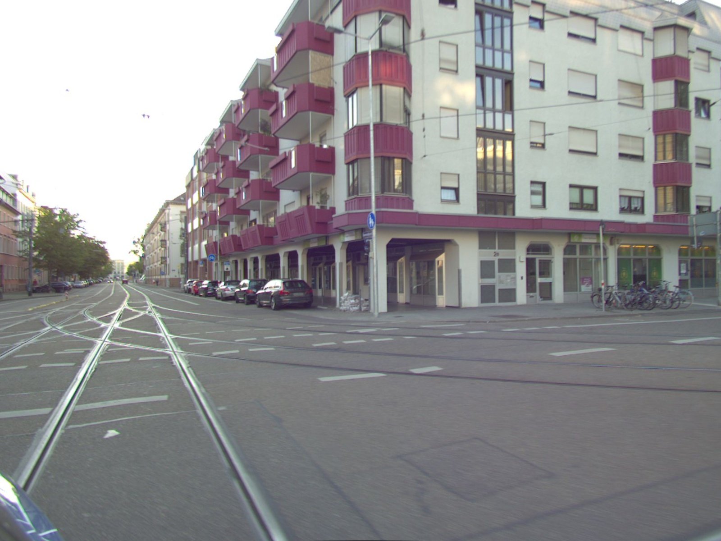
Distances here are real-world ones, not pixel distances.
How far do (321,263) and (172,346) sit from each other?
878 inches

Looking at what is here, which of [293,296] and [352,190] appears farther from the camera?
[293,296]

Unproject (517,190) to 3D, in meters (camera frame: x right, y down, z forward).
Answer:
(7.25, -3.57, 20.58)

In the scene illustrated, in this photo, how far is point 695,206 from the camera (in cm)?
2510

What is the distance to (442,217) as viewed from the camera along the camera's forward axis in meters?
18.0

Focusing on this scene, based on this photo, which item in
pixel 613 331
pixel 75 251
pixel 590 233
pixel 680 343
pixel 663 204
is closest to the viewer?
pixel 680 343

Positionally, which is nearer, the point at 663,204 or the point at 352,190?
the point at 352,190

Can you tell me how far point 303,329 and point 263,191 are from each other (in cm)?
1665

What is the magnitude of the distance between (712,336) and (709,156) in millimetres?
21213

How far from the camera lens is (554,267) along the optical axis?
21.4 m

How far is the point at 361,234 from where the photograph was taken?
18.6 metres

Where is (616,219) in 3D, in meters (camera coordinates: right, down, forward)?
(13.16, -2.55, 22.84)

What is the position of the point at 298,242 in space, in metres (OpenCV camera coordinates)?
(-3.53, -1.52, 25.59)

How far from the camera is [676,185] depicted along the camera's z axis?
23.6 meters

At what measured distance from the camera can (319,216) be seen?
2059 cm

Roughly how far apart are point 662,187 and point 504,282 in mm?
12929

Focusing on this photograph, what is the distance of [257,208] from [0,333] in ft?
63.0

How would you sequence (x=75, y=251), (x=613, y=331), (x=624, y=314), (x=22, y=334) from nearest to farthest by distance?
(x=613, y=331)
(x=22, y=334)
(x=624, y=314)
(x=75, y=251)

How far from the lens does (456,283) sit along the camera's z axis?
1962cm

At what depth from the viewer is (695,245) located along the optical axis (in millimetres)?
25150

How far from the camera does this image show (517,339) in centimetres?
1026

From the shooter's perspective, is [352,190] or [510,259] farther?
[510,259]

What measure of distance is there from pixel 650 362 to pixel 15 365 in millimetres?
11063
